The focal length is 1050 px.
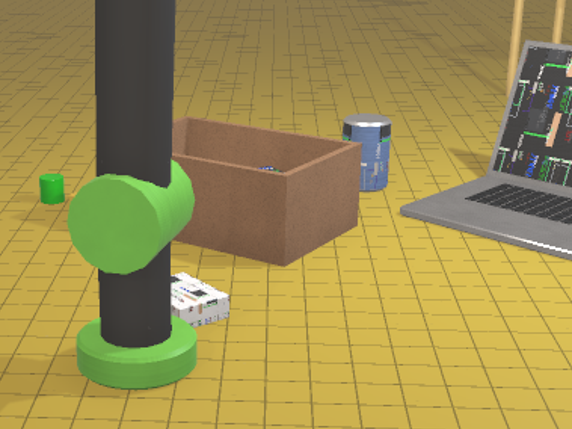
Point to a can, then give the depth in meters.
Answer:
[373,147], 1.637 meters

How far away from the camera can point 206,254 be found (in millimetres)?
1380

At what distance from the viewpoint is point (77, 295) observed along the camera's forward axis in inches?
48.64

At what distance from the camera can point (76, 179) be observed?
1.70 meters

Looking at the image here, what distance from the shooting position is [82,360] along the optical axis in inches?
40.36

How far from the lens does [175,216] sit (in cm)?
99.7

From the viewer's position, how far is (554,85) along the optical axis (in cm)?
167.7

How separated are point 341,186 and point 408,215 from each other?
151 millimetres

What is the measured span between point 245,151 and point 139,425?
0.68 metres

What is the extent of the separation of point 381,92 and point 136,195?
1.50 meters

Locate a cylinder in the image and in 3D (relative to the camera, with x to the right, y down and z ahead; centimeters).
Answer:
[52, 189], at (-35.3, -3.8, 156.4)

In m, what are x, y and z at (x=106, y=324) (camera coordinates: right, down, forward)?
(-0.178, 0.108, 1.026)

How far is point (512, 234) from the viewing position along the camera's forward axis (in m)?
1.45

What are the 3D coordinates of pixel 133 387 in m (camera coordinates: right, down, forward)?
(-0.148, 0.168, 1.006)

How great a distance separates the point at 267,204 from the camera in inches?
52.41
